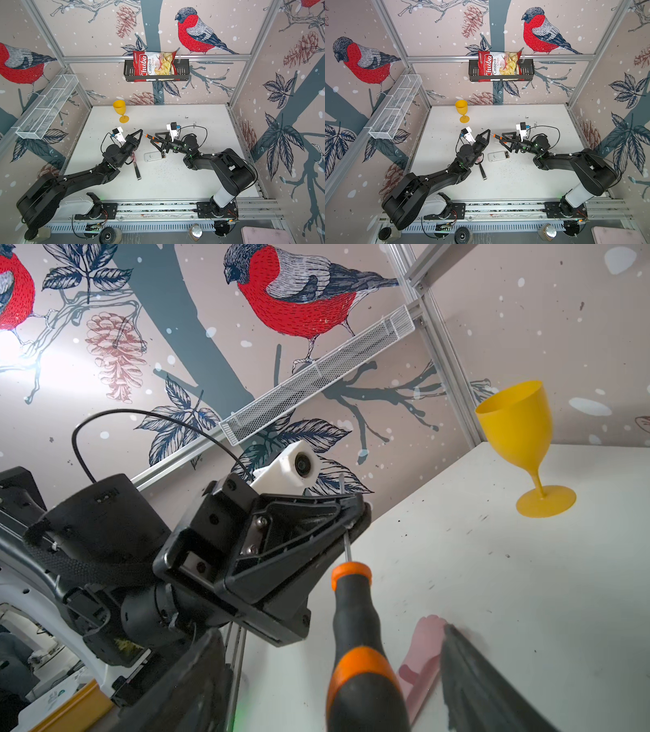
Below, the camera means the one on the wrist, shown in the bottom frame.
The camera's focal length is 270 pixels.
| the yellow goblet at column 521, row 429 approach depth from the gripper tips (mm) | 277 |
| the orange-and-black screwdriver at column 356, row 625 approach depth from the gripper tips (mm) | 7 |
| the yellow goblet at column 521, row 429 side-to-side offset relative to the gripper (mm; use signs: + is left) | -246 |
